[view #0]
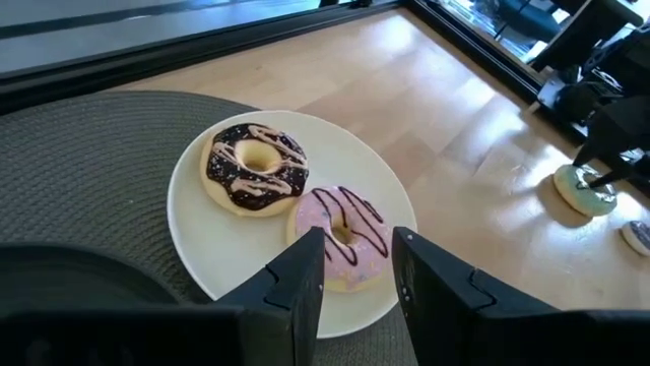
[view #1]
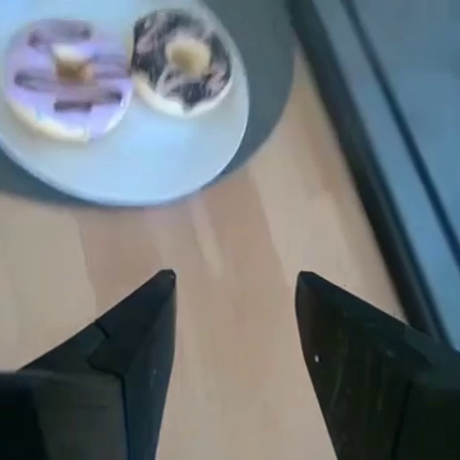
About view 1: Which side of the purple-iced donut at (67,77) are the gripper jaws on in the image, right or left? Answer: right
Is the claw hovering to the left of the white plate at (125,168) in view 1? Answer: No.
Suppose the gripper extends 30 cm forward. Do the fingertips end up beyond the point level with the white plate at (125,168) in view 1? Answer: Yes.
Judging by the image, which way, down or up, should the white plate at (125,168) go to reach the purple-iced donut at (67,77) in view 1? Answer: up
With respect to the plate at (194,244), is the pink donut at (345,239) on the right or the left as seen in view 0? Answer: right
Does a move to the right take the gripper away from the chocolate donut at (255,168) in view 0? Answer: Yes.
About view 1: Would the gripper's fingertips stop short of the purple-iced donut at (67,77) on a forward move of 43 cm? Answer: No.
